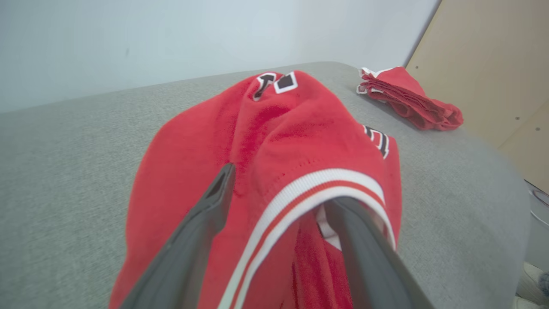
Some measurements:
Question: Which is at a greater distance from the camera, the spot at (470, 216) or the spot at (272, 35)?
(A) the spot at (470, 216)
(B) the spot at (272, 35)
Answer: B

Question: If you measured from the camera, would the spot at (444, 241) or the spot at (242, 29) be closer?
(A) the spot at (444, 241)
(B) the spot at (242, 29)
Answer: A

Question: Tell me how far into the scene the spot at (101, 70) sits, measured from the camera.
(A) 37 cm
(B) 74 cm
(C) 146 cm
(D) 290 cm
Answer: A

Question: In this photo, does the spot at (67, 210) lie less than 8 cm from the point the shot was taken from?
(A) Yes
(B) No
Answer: B

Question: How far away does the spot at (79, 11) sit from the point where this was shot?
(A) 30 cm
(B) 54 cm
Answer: A

